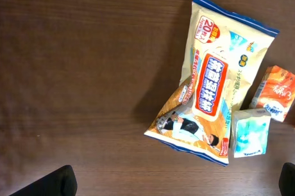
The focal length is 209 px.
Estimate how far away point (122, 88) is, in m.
0.325
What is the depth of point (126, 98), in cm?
32.7
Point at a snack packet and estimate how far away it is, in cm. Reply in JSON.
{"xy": [214, 102], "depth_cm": 30.4}
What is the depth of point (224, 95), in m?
0.307
